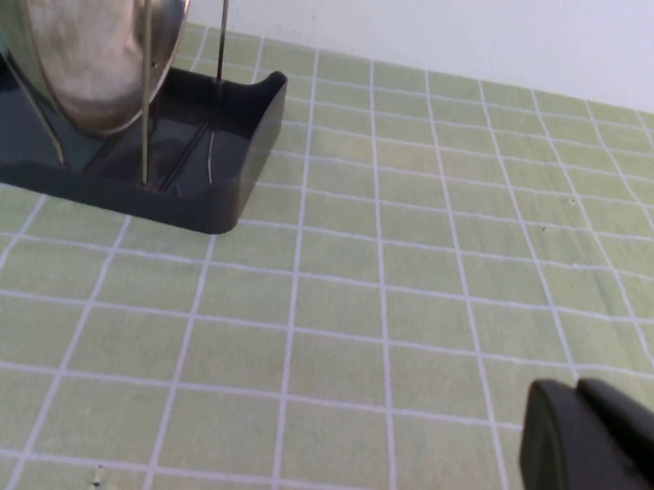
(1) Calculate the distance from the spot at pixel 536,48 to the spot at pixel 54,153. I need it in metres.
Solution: Roughly 0.403 metres
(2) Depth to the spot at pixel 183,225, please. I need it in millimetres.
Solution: Roughly 346 millimetres
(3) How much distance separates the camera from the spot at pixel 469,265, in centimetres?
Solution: Roughly 37.2 centimetres
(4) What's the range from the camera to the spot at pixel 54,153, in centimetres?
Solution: Roughly 38.3 centimetres
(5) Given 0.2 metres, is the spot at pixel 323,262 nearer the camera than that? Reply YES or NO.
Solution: NO
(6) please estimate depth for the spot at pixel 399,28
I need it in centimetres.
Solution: Roughly 54.1 centimetres
